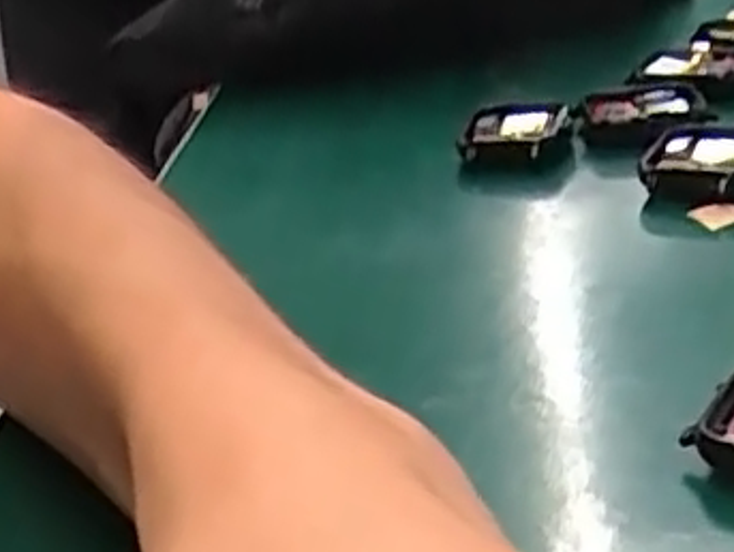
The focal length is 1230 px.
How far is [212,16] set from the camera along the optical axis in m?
0.550

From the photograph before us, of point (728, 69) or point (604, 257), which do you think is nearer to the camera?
point (604, 257)

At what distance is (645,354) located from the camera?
0.400 metres

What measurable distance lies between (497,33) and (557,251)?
0.211 meters

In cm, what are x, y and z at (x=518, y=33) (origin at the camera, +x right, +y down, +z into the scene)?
(6.8, -10.9, 54.9)

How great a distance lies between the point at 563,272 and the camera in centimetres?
37.9

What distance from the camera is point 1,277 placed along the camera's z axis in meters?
0.273

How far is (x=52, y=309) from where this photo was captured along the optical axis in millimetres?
245

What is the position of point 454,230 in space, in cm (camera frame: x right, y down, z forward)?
(2.8, -1.5, 39.3)

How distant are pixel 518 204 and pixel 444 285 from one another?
0.041m

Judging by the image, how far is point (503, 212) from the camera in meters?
0.395

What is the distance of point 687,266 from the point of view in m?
0.369

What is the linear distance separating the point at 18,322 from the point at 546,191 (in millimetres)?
198

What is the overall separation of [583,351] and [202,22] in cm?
25.6

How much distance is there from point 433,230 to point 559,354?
0.060 meters

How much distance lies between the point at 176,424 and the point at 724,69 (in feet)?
1.148

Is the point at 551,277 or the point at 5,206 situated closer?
the point at 5,206

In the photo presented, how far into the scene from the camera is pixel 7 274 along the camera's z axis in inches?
10.65

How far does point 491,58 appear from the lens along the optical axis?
57.5cm

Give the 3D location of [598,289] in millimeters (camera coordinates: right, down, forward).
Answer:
(73, 4, 383)

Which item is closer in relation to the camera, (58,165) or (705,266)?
(58,165)

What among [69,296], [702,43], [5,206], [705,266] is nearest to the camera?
[69,296]

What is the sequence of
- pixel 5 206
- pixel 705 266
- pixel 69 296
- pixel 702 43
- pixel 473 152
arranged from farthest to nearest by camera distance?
1. pixel 702 43
2. pixel 473 152
3. pixel 705 266
4. pixel 5 206
5. pixel 69 296
